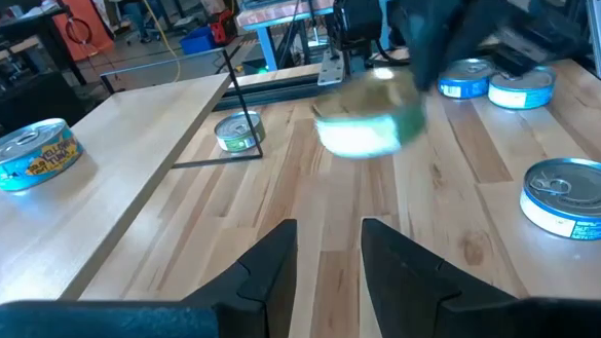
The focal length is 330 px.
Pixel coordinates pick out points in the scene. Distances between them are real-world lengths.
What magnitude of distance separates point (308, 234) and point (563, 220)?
9.83 inches

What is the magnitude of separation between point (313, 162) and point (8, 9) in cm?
431.7

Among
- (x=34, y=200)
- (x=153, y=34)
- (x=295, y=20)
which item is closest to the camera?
(x=34, y=200)

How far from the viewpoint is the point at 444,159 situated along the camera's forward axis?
0.44m

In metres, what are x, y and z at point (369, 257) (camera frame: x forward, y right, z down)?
(0.096, 0.020, 0.026)

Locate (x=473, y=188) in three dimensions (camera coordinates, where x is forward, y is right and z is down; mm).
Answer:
(384, 201, 23)

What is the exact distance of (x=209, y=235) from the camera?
0.43 metres

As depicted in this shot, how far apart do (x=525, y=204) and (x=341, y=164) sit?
0.23 metres

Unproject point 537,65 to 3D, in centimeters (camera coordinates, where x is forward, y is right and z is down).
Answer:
(26.6, 19.1, -8.4)

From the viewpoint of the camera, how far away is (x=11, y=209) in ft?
0.97

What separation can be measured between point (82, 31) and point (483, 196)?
4922mm

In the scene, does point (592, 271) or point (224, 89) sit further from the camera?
point (224, 89)

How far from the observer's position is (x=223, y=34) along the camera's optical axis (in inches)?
171.73

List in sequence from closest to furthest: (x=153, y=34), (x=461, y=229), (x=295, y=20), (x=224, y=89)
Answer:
(x=461, y=229) → (x=224, y=89) → (x=295, y=20) → (x=153, y=34)

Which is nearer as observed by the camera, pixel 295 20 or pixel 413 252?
pixel 413 252

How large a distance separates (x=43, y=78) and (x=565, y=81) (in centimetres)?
364.0

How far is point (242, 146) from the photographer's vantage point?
565mm

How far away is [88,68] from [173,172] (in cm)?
448.7

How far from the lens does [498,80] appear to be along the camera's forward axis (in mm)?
505

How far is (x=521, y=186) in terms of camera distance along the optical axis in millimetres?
369

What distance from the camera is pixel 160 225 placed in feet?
1.53

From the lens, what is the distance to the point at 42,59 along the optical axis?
3350mm

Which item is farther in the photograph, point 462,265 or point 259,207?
point 259,207
